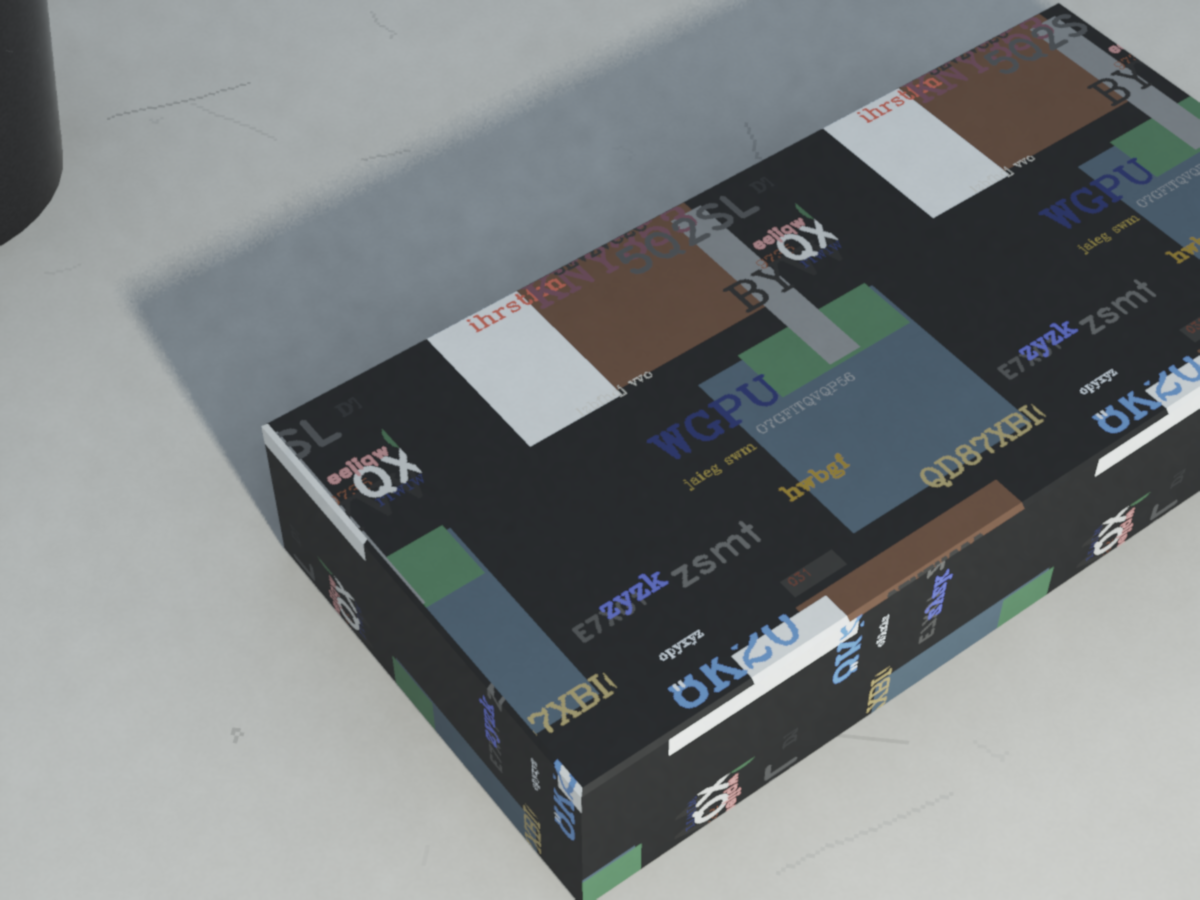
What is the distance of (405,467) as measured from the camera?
1.139 ft

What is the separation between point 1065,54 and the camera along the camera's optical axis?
413 millimetres

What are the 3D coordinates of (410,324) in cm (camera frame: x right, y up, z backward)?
(-3.6, 2.4, -41.5)

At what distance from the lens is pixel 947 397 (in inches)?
14.04

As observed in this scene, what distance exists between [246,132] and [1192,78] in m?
0.201

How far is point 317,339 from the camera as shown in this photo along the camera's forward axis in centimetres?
41.3

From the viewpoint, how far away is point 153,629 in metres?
0.369

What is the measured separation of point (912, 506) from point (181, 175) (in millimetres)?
181

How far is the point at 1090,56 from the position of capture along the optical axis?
1.354 feet

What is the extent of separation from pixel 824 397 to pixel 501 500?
0.187 feet

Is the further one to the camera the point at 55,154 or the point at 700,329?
the point at 55,154

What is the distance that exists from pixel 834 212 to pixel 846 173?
0.011 metres

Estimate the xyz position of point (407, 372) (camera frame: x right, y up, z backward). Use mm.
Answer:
(-32, 13, -361)

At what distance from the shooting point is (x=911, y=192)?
38.8 centimetres

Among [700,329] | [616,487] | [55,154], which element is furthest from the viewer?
[55,154]

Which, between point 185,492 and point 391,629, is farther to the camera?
point 185,492

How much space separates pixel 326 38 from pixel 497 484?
0.163 meters

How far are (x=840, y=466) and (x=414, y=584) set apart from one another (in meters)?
0.071

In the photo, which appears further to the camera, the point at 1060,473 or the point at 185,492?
the point at 185,492

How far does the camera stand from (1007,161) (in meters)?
0.394

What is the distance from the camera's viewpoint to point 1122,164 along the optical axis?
1.289 feet

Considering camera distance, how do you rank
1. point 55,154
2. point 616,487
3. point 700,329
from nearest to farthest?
point 616,487, point 700,329, point 55,154

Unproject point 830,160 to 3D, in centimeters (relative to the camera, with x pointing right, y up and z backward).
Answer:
(4.2, 5.3, -39.4)
